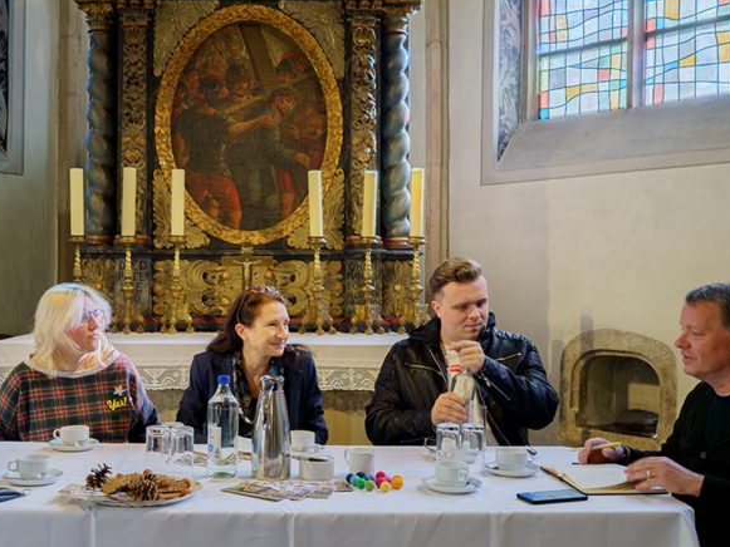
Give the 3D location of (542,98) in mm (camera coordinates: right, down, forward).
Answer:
(1442, -1426, 7720)

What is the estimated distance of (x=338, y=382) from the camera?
572 centimetres

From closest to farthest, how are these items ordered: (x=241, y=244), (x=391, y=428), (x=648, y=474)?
(x=648, y=474), (x=391, y=428), (x=241, y=244)

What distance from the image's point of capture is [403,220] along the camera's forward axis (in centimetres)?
662

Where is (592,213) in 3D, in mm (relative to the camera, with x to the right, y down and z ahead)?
(1648, -432, 6868)

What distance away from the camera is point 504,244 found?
7370 millimetres

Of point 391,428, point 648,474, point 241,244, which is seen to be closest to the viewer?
point 648,474

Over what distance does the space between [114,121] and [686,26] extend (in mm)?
4124

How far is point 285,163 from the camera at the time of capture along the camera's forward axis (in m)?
6.63

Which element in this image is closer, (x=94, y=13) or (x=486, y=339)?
(x=486, y=339)

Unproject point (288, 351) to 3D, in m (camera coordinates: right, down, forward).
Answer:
(-0.31, 0.32, 3.88)

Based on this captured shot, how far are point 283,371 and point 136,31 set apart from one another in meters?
3.68

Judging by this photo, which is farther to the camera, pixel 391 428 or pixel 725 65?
pixel 725 65

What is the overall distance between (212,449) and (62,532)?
55 centimetres

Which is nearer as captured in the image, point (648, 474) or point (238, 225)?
point (648, 474)

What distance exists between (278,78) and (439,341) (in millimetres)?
3478

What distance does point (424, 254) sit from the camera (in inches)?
307

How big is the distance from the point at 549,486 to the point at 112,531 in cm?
121

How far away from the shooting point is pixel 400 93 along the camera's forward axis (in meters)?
6.66

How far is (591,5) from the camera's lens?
746cm

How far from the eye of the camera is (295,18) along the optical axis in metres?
6.62

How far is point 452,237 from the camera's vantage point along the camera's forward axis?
25.4 ft

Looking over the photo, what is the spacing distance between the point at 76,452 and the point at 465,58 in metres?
5.35
